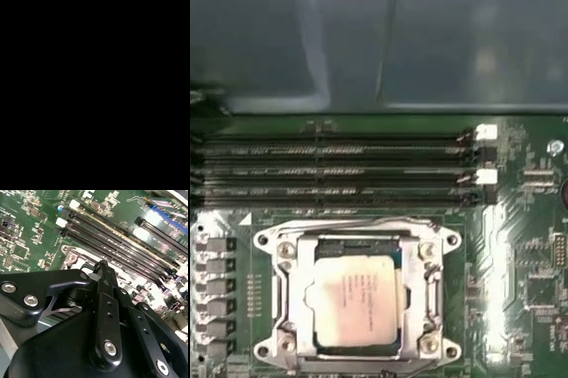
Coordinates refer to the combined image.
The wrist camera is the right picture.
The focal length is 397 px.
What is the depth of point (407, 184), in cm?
19.7
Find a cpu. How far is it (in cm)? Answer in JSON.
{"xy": [355, 300], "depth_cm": 19.1}
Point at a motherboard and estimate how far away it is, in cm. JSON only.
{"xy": [548, 287], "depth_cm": 19.9}
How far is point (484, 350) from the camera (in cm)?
19.9
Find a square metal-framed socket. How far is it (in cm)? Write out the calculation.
Location: (276, 298)
Endpoints: (272, 295), (442, 295)
Size in pixels = 442 - 272 = 170 px
Real size: about 8.4 cm
Distance from the camera = focal length * real size / size in pixels = 397 * 8.4 / 170 = 19.6 cm
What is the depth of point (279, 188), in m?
0.20
